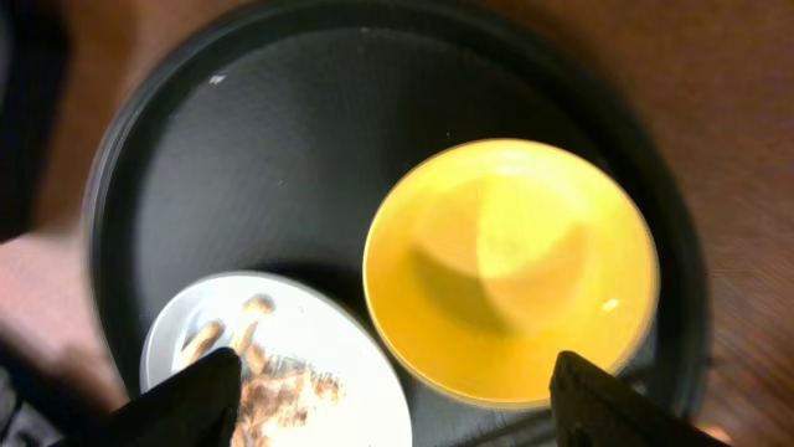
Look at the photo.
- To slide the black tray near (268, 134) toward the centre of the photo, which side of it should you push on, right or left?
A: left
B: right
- A
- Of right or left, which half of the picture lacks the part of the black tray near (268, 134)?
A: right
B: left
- A
